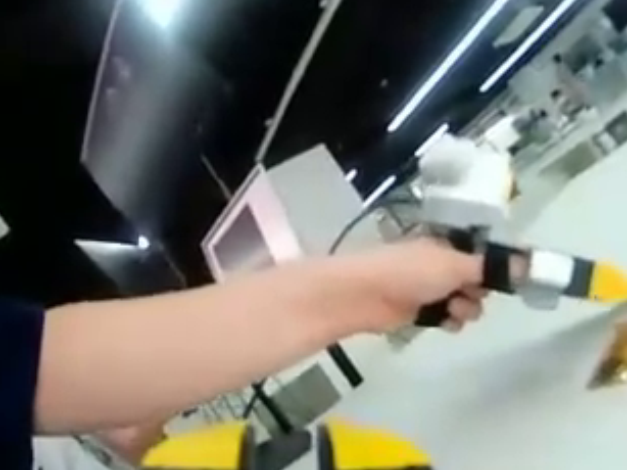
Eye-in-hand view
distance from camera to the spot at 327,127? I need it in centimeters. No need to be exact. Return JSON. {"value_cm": 478}
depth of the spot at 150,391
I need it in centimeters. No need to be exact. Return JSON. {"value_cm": 27}
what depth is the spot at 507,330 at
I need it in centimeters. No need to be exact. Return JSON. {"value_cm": 42}
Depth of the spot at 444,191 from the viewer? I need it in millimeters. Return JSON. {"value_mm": 307}
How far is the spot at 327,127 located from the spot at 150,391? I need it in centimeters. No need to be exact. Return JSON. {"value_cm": 471}
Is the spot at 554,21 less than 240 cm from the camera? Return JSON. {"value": false}
